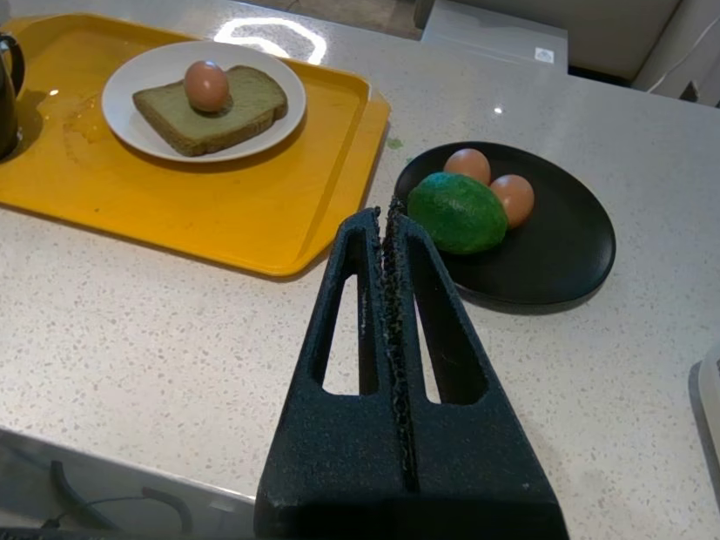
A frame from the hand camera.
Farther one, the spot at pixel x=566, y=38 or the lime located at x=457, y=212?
The spot at pixel x=566, y=38
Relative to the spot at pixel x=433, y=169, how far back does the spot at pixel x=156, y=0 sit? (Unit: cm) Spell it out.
Fifteen centimetres
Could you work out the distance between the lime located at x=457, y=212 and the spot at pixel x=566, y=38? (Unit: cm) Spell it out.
One hundred seventy-eight centimetres
